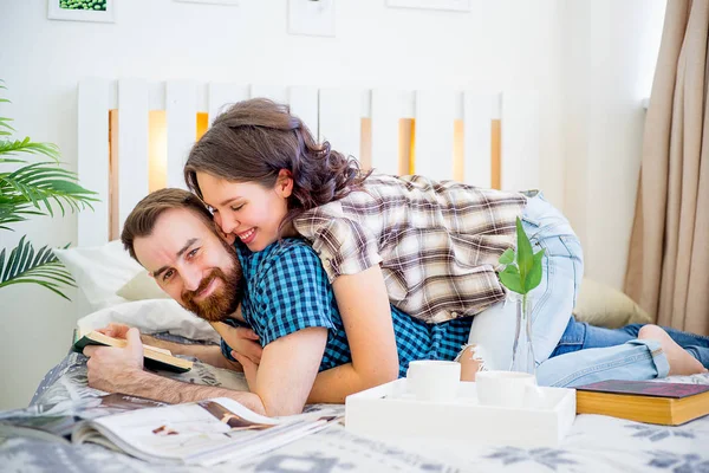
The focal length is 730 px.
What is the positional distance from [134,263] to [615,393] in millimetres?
1717

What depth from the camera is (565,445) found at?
101 centimetres

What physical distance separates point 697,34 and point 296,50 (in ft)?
4.77

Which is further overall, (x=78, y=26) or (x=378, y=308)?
(x=78, y=26)

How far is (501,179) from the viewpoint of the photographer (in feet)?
9.60

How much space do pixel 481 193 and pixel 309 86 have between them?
127cm

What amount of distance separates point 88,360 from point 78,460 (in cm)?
82

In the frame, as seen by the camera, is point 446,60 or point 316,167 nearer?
point 316,167

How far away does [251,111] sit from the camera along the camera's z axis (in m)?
1.50

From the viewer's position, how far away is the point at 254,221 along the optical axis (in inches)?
57.1

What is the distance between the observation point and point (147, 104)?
8.81 feet

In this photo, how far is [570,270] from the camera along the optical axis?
5.66 feet

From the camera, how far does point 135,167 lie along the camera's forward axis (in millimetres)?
2695

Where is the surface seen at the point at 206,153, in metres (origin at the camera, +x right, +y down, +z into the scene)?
(-0.30, -0.17, 1.47)

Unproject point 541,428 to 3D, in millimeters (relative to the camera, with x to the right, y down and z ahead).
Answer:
(258, 264, 1005)

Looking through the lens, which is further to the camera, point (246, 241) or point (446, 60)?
point (446, 60)

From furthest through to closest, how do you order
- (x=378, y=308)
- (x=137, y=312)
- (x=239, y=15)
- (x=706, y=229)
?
(x=239, y=15) → (x=706, y=229) → (x=137, y=312) → (x=378, y=308)

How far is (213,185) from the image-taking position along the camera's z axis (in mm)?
1458

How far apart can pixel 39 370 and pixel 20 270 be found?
1.67 feet

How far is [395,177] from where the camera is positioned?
1.79 meters

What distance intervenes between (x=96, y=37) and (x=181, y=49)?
313 mm

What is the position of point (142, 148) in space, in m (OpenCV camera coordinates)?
(-0.78, -0.32, 2.69)

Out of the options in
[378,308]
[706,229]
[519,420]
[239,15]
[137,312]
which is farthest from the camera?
[239,15]
